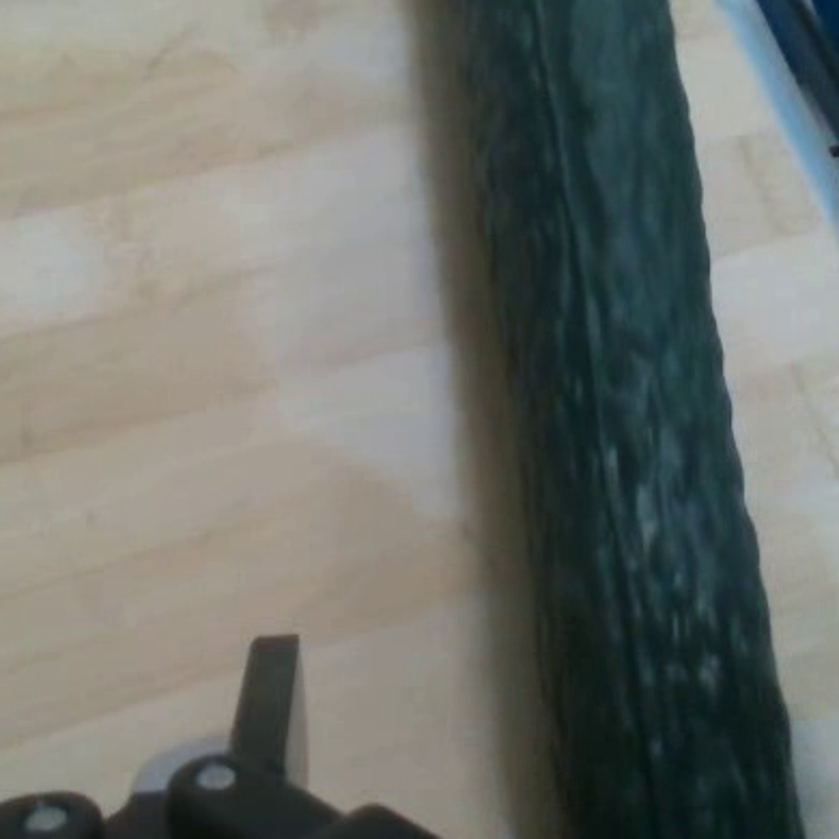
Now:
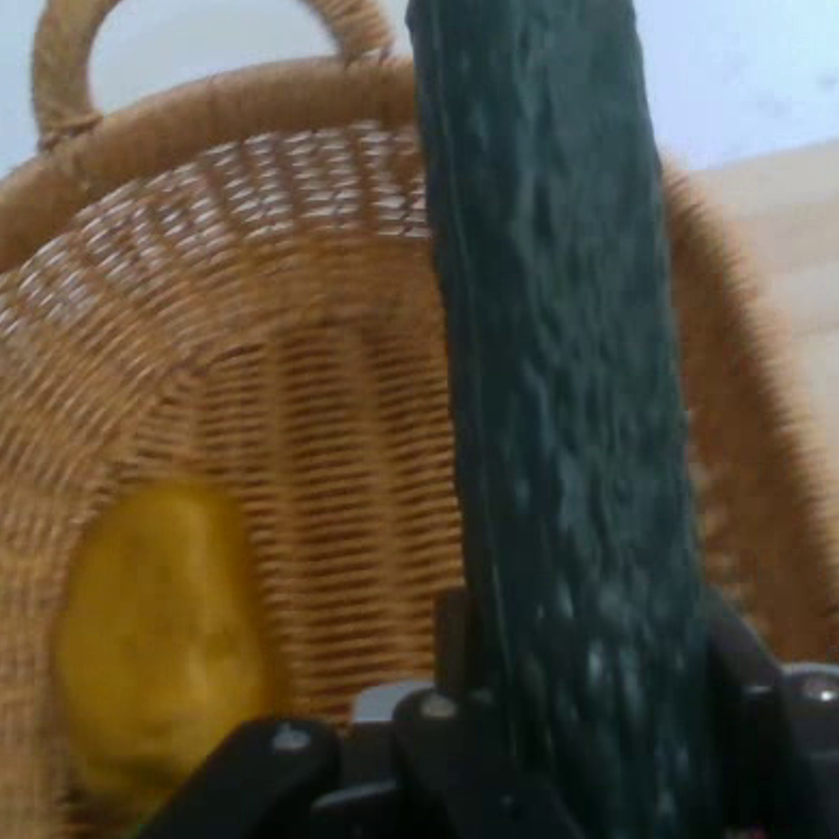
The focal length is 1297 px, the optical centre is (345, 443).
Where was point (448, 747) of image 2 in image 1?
on the gripper
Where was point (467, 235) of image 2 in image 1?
moved
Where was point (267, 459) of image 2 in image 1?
out of view
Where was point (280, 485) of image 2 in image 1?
out of view
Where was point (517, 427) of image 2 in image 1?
moved
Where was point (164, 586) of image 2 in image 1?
out of view
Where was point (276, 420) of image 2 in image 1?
out of view
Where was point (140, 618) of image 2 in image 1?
out of view
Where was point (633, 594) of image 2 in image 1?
moved
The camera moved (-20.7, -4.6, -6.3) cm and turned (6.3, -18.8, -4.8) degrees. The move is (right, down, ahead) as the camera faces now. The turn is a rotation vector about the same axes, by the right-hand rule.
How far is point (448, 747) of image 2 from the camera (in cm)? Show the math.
In image 1: it moves with the camera, so can't triangulate
Estimated depth ~ 12.6 cm
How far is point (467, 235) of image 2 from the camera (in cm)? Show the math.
In image 1: it moved, so can't triangulate
Estimated depth ~ 14.6 cm
